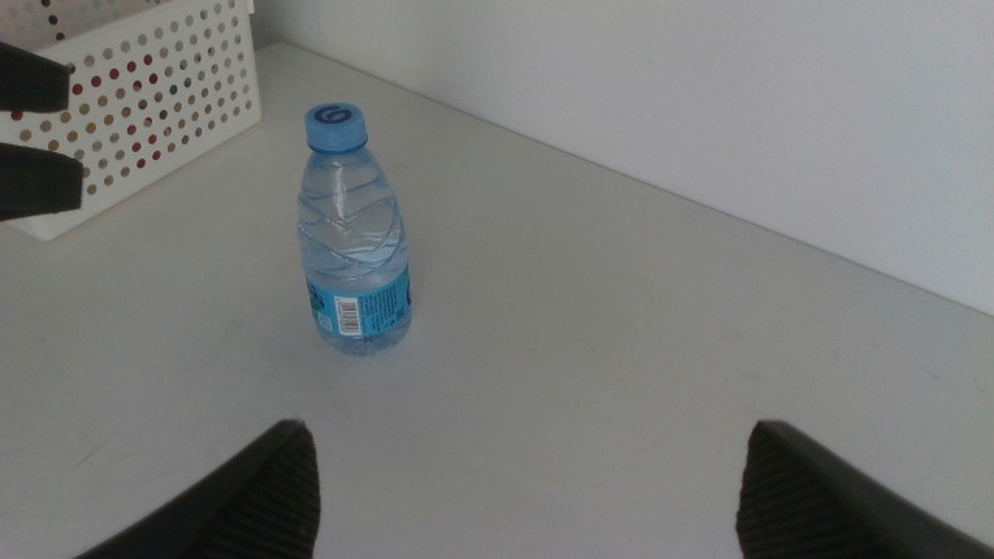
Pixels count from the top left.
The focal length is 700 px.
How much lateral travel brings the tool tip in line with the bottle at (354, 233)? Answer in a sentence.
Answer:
Seen from the wrist camera, the bottle at (354, 233) is offset from the fingertips by 0.090 meters to the left.
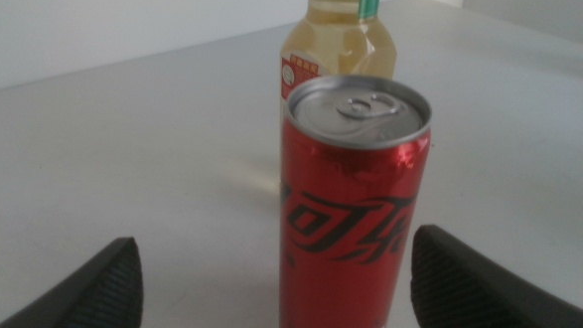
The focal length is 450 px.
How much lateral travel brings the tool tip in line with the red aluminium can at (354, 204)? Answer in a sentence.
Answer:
Seen from the wrist camera, the red aluminium can at (354, 204) is offset from the fingertips by 0.029 meters to the right.
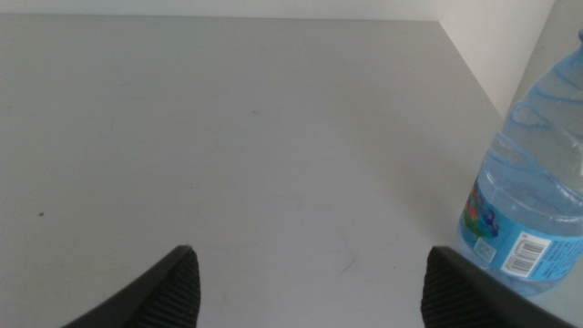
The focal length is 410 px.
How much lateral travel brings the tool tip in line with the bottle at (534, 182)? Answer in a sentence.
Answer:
Seen from the wrist camera, the bottle at (534, 182) is offset from the fingertips by 0.108 meters to the right.
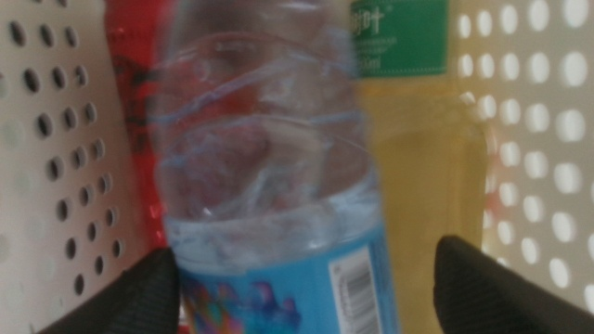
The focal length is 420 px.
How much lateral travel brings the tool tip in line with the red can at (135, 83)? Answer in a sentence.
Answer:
Seen from the wrist camera, the red can at (135, 83) is offset from the fingertips by 0.072 meters to the left.
